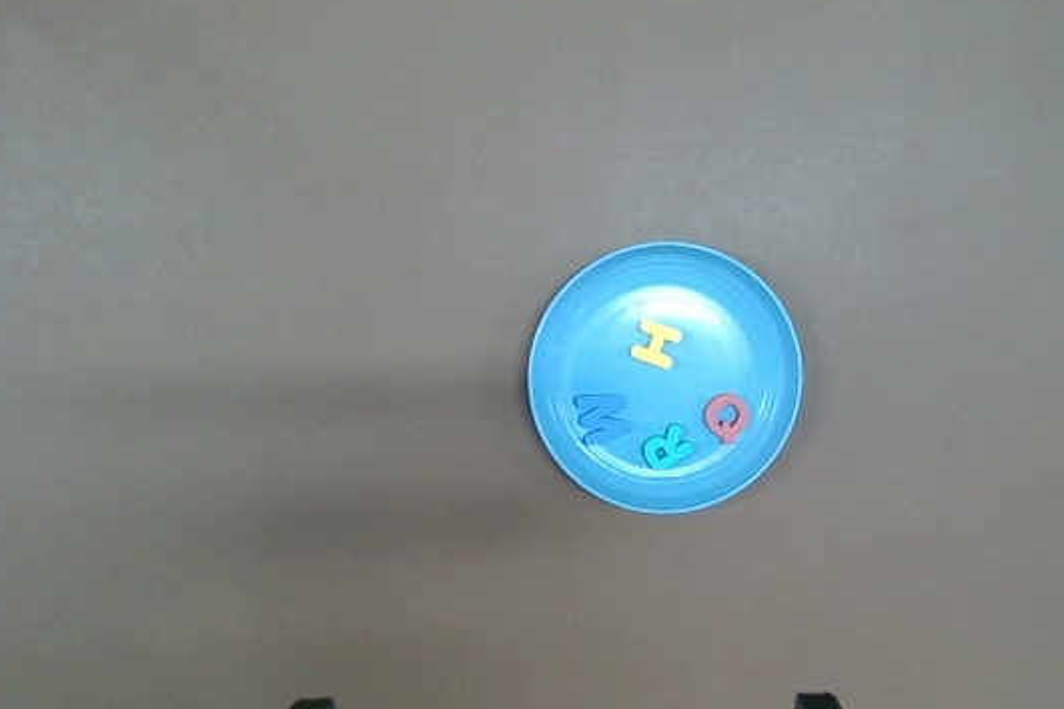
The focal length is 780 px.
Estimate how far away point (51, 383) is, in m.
0.574
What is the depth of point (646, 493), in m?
0.579
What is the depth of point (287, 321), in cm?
56.9
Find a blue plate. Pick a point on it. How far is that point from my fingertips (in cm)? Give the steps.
Where the fingertips would meet: at (568, 705), depth ≈ 16.4 cm
Blue plate: at (666, 359), depth ≈ 57.3 cm
Forward = object depth − fingertip depth = 57.3 − 16.4 = 40.9 cm
Right of the fingertips ≈ 4.5 cm
Down from the fingertips ≈ -10.7 cm
Total distance = √(forward² + right² + down²) = √(40.9² + 4.5² + (-10.7)²) = 42.5 cm
